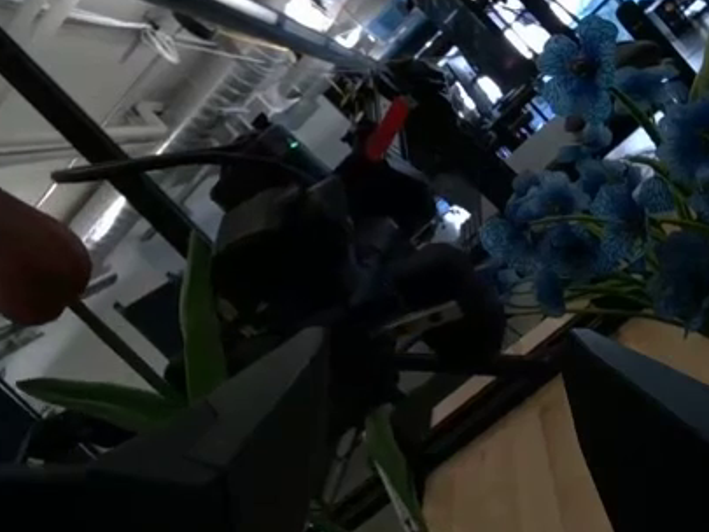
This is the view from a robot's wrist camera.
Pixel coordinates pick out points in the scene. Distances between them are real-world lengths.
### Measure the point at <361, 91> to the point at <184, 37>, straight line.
about 398.1 cm

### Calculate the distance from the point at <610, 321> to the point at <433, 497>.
about 32.2 cm

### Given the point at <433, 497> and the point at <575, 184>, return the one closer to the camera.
the point at <575, 184>

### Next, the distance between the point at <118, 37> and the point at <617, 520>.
about 416.8 cm

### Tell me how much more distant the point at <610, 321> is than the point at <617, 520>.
about 61.7 cm

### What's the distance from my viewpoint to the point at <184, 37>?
about 407.0 cm

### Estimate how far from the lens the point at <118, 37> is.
about 367.2 cm

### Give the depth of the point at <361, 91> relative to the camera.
about 55.6 cm

